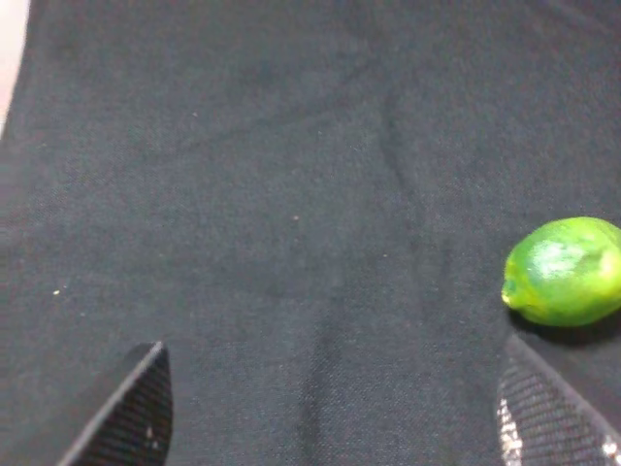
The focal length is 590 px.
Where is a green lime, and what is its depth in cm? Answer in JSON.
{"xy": [565, 271], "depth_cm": 34.5}
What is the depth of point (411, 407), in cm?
35.5
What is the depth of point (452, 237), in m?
0.417
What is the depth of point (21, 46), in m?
0.527
